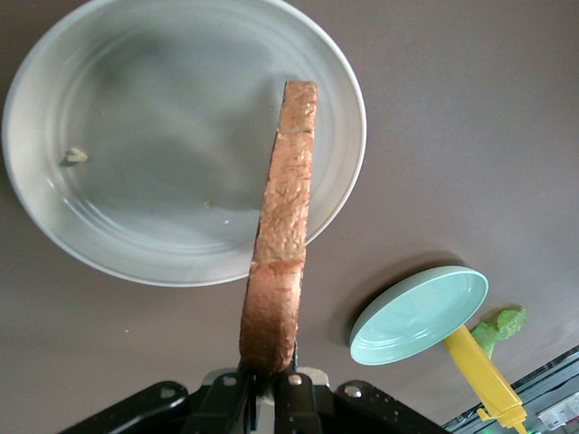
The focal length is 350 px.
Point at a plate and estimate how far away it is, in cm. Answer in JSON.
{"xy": [425, 307], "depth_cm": 48.4}
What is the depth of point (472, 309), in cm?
48.9
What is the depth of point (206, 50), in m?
0.179
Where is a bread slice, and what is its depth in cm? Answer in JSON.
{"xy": [276, 271], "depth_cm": 11.9}
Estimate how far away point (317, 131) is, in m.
0.233
